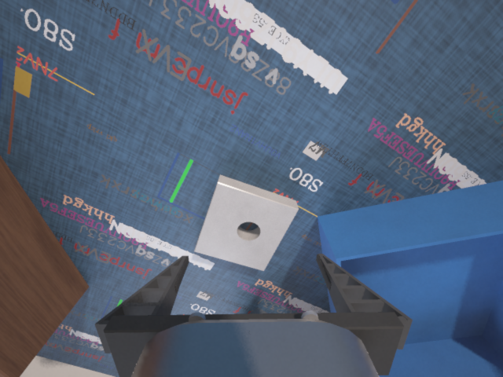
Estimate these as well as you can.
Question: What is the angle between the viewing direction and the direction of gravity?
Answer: about 27°

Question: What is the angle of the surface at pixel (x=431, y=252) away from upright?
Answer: about 90°

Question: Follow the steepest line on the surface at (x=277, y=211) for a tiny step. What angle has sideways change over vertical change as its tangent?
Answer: about 90°

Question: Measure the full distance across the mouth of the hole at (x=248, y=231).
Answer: about 1.7 cm

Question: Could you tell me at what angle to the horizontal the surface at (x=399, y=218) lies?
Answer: about 90°

